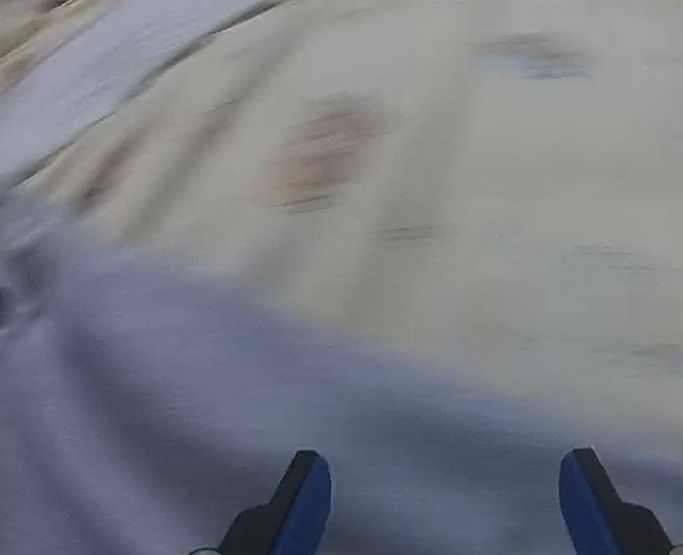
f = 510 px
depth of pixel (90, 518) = 14.4 cm.
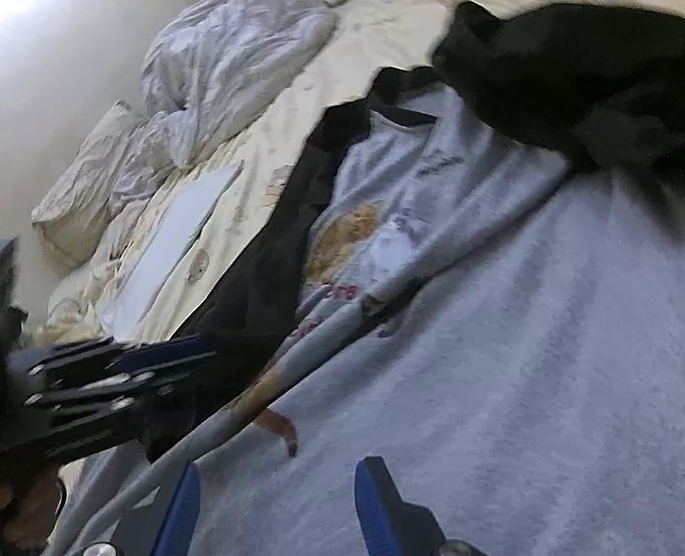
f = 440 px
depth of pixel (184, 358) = 22.9 cm.
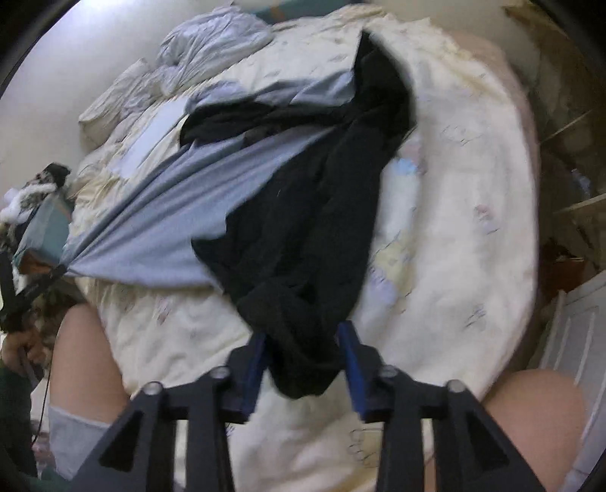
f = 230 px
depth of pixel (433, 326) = 15.4 cm.
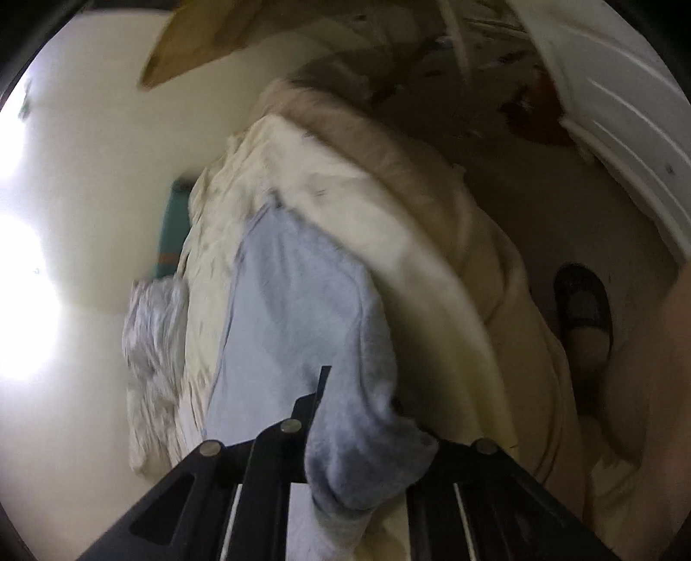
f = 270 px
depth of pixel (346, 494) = 6.2 cm.
